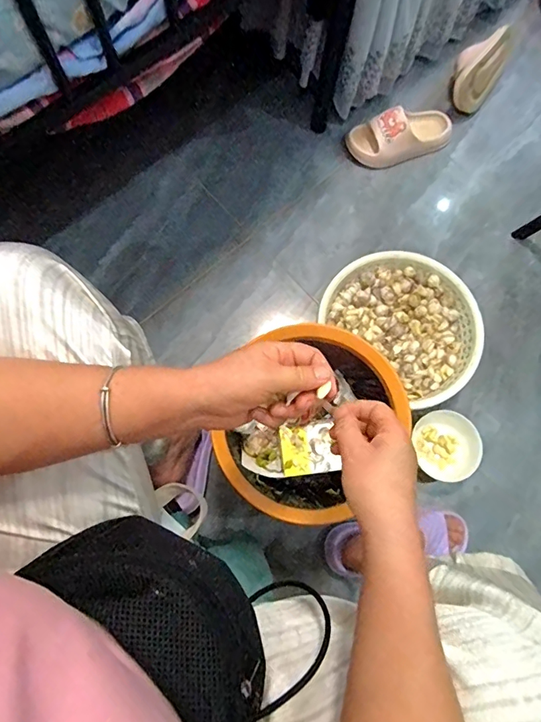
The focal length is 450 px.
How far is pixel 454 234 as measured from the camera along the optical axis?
96.3 cm

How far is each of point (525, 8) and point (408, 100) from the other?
0.407m

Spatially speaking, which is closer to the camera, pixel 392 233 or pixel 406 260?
pixel 406 260

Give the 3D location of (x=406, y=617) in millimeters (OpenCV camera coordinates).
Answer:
(94, 179, 311)

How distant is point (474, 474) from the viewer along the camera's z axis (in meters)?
0.809

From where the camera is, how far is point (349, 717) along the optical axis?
0.317m

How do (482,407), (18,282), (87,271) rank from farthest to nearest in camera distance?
(87,271) → (482,407) → (18,282)

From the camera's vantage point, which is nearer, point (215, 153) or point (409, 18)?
point (409, 18)

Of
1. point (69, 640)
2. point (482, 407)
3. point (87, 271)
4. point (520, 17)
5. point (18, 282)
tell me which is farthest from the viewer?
point (520, 17)

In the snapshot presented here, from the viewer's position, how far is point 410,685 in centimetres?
29.9

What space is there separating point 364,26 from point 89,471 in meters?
0.836

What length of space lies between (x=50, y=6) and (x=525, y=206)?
3.099 feet

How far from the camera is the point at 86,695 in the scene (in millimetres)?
235

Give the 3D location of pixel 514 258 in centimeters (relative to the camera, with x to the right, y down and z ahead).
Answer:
(51.3, -21.6, 94.2)

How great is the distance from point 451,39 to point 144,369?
3.722ft

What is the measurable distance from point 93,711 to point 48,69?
597 millimetres

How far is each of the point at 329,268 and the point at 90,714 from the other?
2.712ft

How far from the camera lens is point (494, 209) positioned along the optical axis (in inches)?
38.65

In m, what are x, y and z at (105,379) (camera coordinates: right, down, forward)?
(-0.134, 0.015, 0.364)

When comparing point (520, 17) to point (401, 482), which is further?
point (520, 17)

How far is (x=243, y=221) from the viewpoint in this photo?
973mm

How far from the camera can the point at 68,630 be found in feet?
0.857

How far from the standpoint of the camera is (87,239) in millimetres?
956
